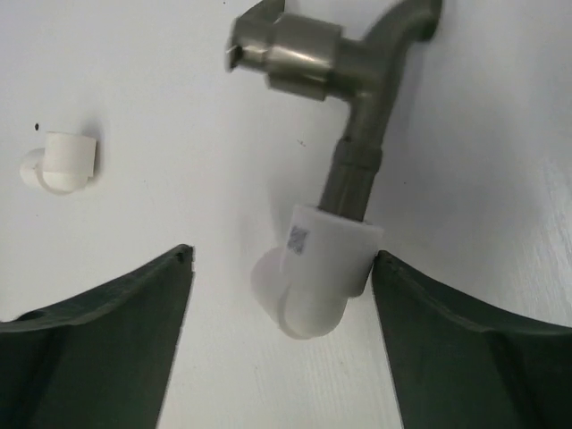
Query: Within 2.7 cm, is the end effector aimed at the shiny silver faucet seen at (x=305, y=55)?
Result: no
Query: How far apart sideways are the gripper tips and the white elbow fitting seen at (x=58, y=169), and in what direction? (Unit: centimetres)
Result: 17.0 cm left, approximately.
Query: Along the approach axis only, how far from the fingertips to the shiny silver faucet seen at (x=305, y=55)? (Unit: centimetres)
Result: The shiny silver faucet seen at (x=305, y=55): 4.5 cm.
Query: how much further does the gripper need to advance to be level with the white elbow fitting seen at (x=58, y=169)
(Unit: centimetres)
Result: Roughly 11.1 cm.
